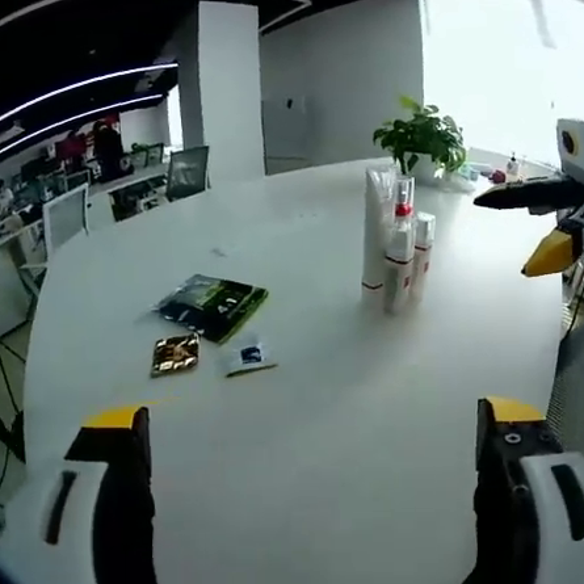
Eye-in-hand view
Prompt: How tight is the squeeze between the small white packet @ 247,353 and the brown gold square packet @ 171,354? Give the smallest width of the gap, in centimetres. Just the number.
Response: 3

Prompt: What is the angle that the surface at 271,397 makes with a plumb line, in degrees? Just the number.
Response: 90

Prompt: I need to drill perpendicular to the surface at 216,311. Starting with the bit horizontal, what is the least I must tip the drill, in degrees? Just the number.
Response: 88

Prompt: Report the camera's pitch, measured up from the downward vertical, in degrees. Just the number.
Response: 55

